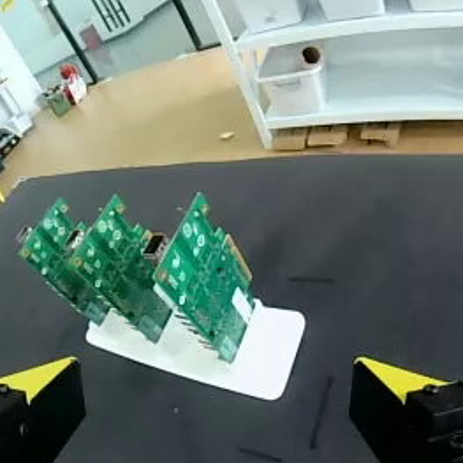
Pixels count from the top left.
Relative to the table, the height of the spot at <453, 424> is 7.4 inches.
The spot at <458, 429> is 7.3 inches above the table.
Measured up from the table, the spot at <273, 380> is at 0.0 inches.
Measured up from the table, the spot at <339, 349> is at 0.0 inches.
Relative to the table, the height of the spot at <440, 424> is 7.5 inches.
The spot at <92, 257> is 5.2 inches above the table.
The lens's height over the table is 10.8 inches.
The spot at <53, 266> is 4.4 inches above the table.
